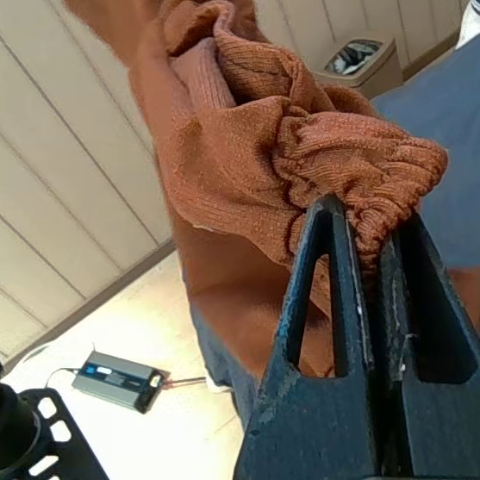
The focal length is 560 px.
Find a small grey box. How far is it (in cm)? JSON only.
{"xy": [117, 380], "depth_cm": 138.5}
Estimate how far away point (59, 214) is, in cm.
137.6
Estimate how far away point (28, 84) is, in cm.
117.8
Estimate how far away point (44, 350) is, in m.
1.56
